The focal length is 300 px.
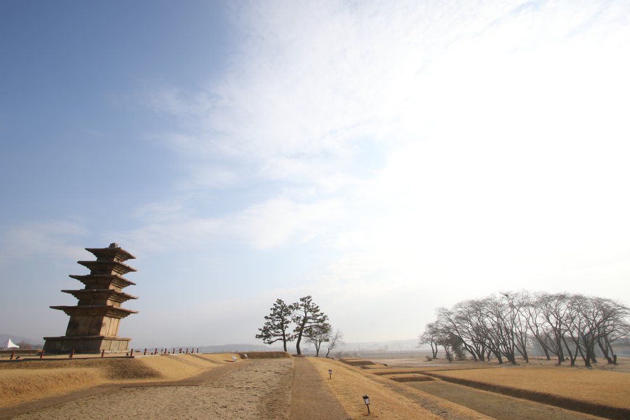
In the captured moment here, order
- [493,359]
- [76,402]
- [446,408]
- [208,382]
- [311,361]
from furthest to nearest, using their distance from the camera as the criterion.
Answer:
[493,359] > [311,361] > [208,382] > [446,408] > [76,402]

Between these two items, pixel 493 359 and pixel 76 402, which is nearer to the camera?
pixel 76 402

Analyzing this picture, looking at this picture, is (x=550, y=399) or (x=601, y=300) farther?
(x=601, y=300)

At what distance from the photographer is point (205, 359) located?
41.0 m

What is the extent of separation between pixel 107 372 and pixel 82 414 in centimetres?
1076

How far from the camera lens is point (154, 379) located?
23504 mm

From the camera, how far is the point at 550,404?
20204 millimetres

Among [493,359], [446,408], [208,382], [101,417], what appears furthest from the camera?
[493,359]

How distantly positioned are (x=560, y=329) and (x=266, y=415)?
57636 millimetres

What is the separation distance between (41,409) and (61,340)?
19.5 m

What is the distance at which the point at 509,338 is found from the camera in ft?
190

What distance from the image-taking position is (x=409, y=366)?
60.8 m

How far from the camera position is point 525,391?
76.5ft

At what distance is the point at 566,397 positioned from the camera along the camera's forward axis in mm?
20058

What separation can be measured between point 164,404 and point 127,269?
2560 cm

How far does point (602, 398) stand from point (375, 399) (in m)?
14.8

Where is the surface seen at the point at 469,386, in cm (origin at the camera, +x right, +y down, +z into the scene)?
(1531, 1742, 2939)

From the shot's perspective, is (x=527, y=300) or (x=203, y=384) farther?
(x=527, y=300)

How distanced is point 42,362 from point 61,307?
10.6 m

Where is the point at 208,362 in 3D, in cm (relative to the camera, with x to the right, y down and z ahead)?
(-1395, 1994, 3900)

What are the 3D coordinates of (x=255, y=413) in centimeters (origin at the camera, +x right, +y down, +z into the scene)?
(-299, 1024, 1505)

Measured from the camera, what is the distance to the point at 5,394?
1642cm

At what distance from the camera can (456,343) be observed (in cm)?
7538
